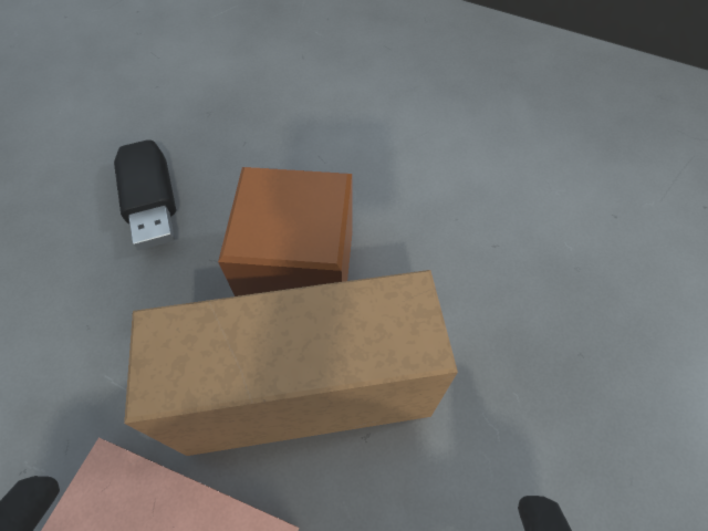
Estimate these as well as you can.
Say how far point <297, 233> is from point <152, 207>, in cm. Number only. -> 6
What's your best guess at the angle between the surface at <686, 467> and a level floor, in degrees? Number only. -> 0
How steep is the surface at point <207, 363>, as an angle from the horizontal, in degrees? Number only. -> 0
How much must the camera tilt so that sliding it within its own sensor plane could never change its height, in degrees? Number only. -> 30
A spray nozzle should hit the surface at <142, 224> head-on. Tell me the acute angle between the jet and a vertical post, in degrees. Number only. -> 0
